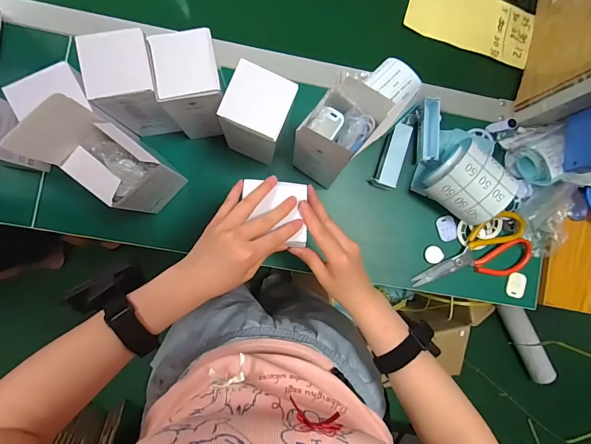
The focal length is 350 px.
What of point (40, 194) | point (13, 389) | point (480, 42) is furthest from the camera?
point (480, 42)

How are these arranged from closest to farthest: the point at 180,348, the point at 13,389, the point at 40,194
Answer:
the point at 13,389 < the point at 180,348 < the point at 40,194

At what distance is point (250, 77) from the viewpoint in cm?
39.0

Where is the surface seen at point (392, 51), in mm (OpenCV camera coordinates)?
(311, -547, 1128)

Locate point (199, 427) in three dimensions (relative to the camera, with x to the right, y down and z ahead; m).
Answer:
(-0.063, 0.135, 0.230)

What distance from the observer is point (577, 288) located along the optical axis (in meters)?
0.580

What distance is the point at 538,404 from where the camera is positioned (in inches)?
58.01

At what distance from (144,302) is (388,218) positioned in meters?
0.386

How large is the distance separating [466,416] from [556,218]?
389 millimetres

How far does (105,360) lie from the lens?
33.9 centimetres

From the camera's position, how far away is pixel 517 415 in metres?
1.286

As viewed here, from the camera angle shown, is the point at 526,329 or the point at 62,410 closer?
the point at 62,410

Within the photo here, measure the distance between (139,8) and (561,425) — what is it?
2.086 meters

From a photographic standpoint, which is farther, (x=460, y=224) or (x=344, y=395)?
(x=460, y=224)

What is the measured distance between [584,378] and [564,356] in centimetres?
8.8

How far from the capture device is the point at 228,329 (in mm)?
454

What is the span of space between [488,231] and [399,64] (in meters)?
0.303

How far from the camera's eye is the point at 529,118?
56.4cm

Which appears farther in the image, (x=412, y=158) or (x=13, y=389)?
(x=412, y=158)

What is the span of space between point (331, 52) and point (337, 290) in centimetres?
105.3

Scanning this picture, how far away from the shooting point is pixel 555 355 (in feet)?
4.628

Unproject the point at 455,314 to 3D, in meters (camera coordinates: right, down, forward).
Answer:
(0.415, 0.239, 0.910)

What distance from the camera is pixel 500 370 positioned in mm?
1581
